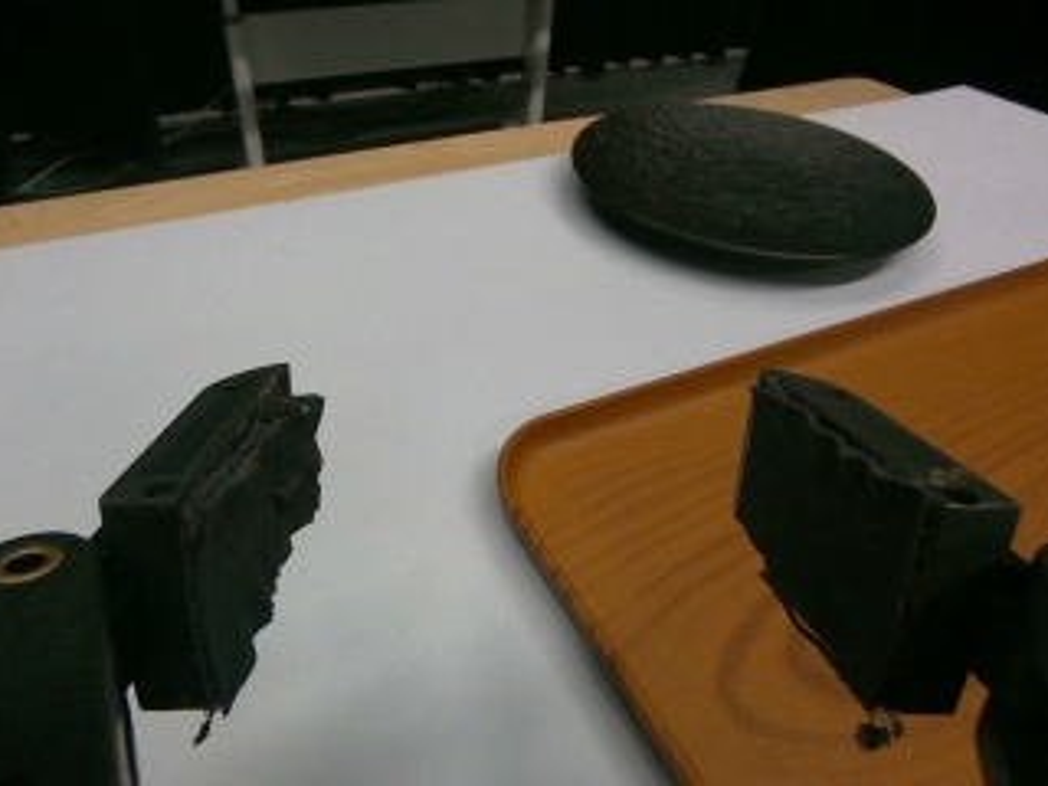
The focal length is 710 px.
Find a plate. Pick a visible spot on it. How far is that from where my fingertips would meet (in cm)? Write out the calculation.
Where the fingertips would meet: pixel (518, 406), depth ≈ 11.2 cm
Plate: pixel (751, 181), depth ≈ 44.6 cm
Forward = object depth - fingertip depth = 44.6 - 11.2 = 33.4 cm
Right of the fingertips ≈ 17.7 cm
Down from the fingertips ≈ -13.5 cm
Straight-line distance = √(forward² + right² + down²) = √(33.4² + 17.7² + (-13.5)²) = 40.1 cm
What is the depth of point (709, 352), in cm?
32.9
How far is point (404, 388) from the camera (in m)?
0.305
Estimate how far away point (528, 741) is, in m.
0.196
